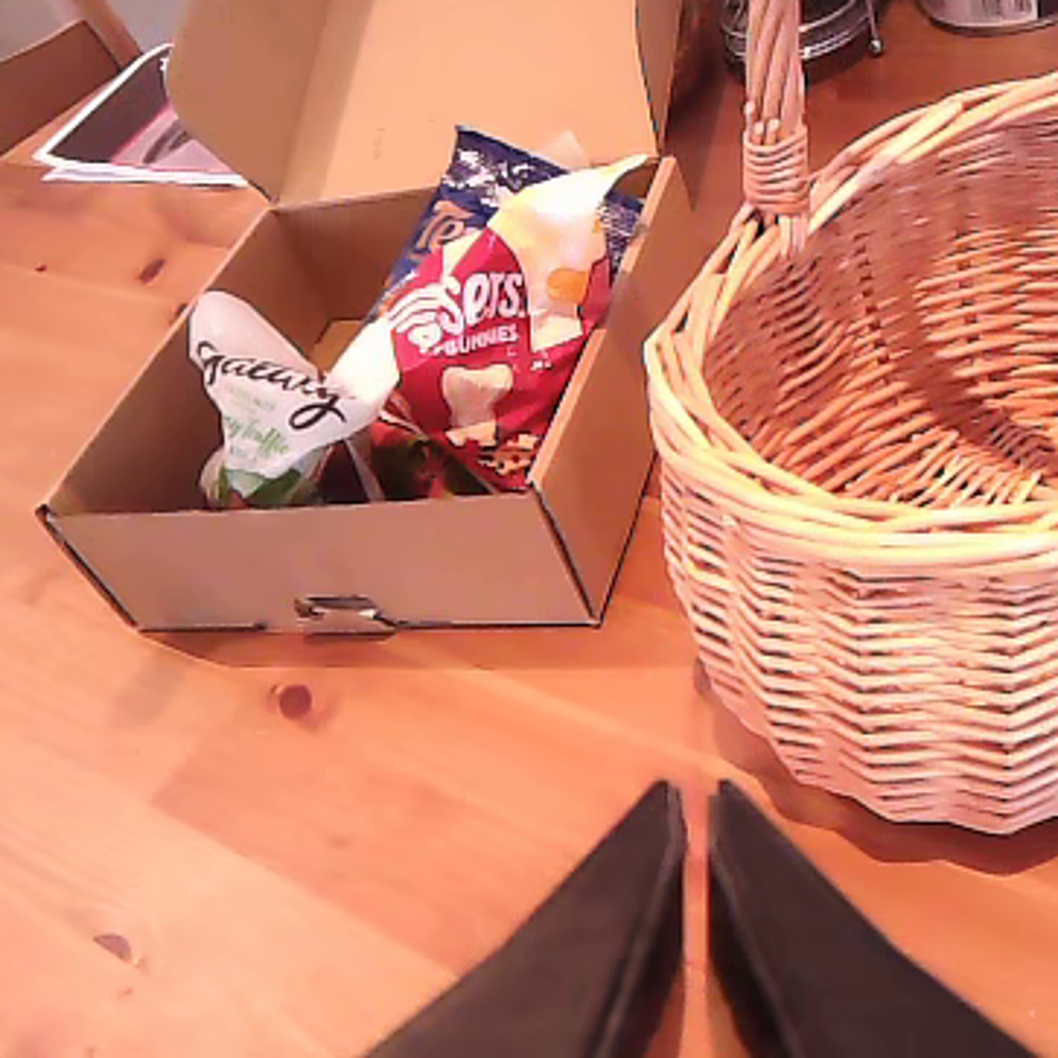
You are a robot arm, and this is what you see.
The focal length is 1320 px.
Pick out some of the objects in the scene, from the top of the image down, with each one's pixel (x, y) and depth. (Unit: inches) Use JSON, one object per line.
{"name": "blue snack bag", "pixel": [482, 170], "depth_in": 20.9}
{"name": "red snack bag", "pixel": [491, 327], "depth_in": 17.6}
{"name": "white snack bag", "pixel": [281, 421], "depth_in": 17.9}

